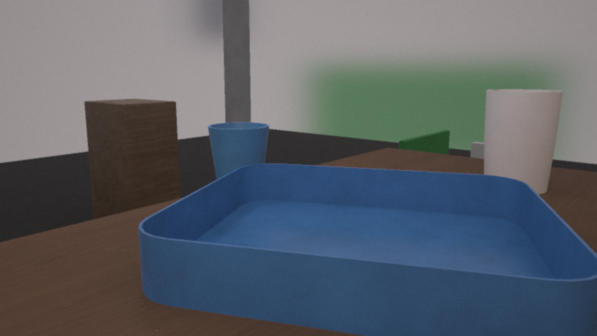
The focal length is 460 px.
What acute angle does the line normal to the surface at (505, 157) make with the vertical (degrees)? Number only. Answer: 87
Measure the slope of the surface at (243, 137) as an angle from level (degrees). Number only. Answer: 82
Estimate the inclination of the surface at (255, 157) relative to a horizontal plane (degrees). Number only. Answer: 82
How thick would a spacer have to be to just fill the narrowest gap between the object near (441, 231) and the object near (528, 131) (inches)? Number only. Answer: 5
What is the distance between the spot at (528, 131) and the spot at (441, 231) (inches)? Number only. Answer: 9
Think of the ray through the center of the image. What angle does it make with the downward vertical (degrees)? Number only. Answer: 78
